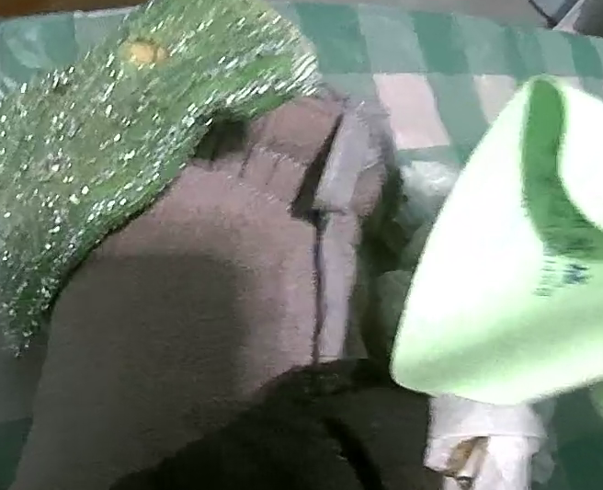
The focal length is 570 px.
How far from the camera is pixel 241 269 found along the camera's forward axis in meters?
0.132

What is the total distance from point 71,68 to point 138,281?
6.4cm

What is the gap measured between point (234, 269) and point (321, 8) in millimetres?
148

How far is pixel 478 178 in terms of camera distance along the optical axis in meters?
0.120

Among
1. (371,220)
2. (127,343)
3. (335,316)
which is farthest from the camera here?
(371,220)

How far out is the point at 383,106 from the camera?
0.234 metres

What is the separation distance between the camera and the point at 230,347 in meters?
0.124

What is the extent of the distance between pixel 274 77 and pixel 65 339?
7.3 centimetres

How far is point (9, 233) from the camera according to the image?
139 millimetres

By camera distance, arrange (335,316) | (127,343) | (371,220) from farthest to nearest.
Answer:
(371,220) > (335,316) > (127,343)

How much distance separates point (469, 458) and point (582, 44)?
274mm

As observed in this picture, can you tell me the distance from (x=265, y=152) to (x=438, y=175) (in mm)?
86

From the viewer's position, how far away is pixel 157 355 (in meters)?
0.117

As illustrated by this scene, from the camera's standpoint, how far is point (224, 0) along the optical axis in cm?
12.9

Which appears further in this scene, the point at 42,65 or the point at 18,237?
the point at 42,65

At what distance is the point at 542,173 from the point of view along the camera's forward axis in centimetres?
11.5

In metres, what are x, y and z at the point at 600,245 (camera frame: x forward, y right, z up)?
(0.108, 0.063, 0.002)

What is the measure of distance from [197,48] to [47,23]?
0.096 meters

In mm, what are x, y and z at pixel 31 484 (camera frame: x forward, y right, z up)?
(102, -57, -49)

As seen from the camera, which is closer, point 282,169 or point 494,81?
point 282,169

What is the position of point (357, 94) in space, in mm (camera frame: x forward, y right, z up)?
(230, 24, 63)

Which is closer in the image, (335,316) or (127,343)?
(127,343)

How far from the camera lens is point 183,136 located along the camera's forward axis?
11.5 cm
